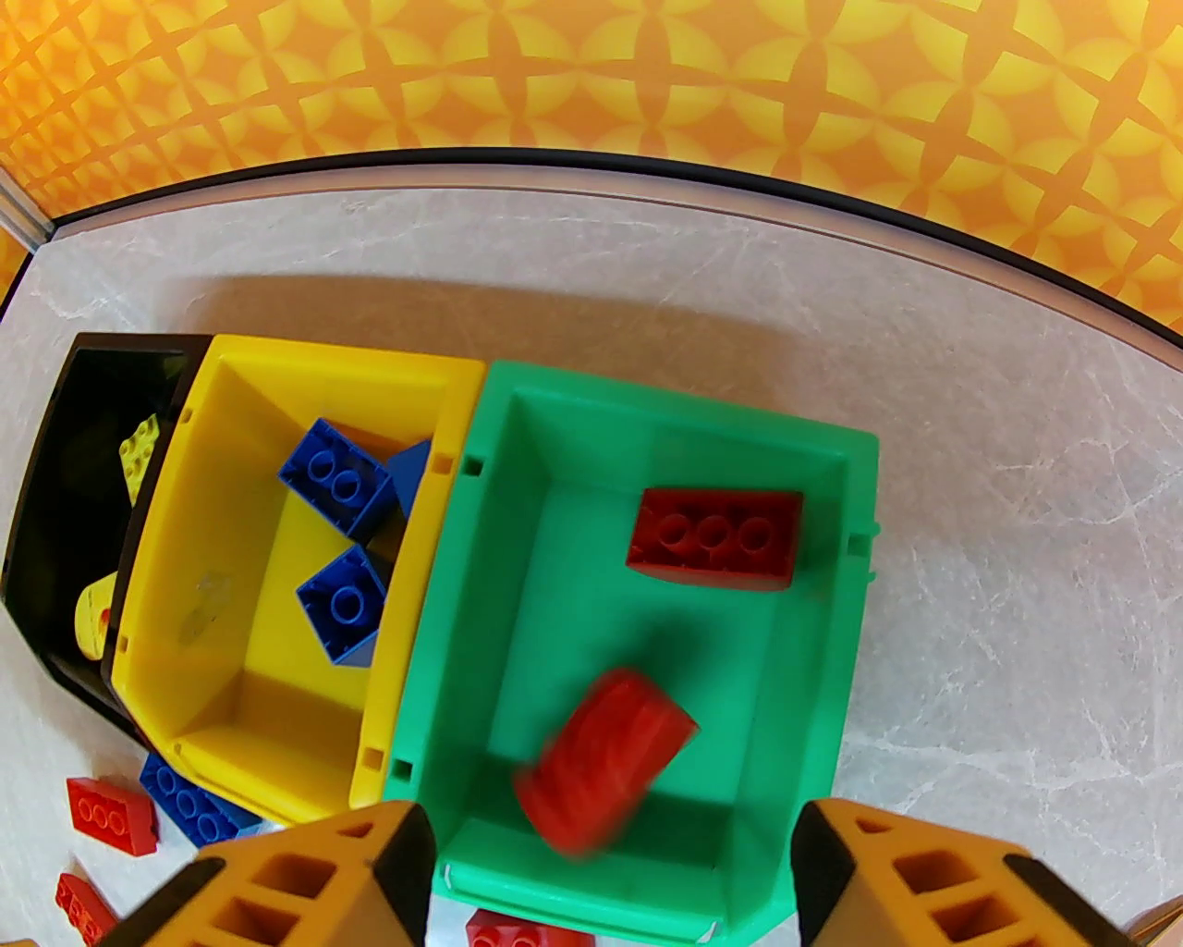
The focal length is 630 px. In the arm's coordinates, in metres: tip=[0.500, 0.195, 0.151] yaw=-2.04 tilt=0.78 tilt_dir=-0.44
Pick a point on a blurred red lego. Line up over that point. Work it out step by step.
Blurred red lego: at (605, 759)
Going straight down, the gripper lands at: (613, 757)
Error right in the image ≈ -0.002 m
Error up in the image ≈ -0.001 m
Image right, in the arm's axes = (cos(yaw), sin(yaw)) = (cos(-2.04), sin(-2.04)) = (-0.452, -0.892)
Image up, in the arm's axes = (-sin(yaw), cos(yaw)) = (0.892, -0.452)
Move = error right * image right + error up * image up = -0.002 * (-0.452, -0.892) + (-0.001) * (0.892, -0.452) = (0.000, 0.002) m
New position = tip + move = (0.500, 0.195) + (0.000, 0.002) = (0.500, 0.197) m
Length of the move = sqrt(0.000^2 + 0.002^2) = 0.002 m
Lined up before moving (within 0.02 m)? 0.002 < 0.02, so yes
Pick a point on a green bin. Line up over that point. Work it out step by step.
Green bin: at (823, 573)
Going straight down, the gripper lands at: (613, 757)
Error right in the image ≈ 0.062 m
Error up in the image ≈ 0.053 m
Image right, in the arm's axes = (cos(yaw), sin(yaw)) = (cos(-2.04), sin(-2.04)) = (-0.452, -0.892)
Image up, in the arm's axes = (-sin(yaw), cos(yaw)) = (0.892, -0.452)
Move = error right * image right + error up * image up = 0.062 * (-0.452, -0.892) + 0.053 * (0.892, -0.452) = (0.019, -0.079) m
New position = tip + move = (0.500, 0.195) + (0.019, -0.079) = (0.519, 0.116) m
Length of the move = sqrt(0.019^2 + (-0.079)^2) = 0.081 m
Lined up before moving (within 0.02 m)? 0.081 >= 0.02, so no
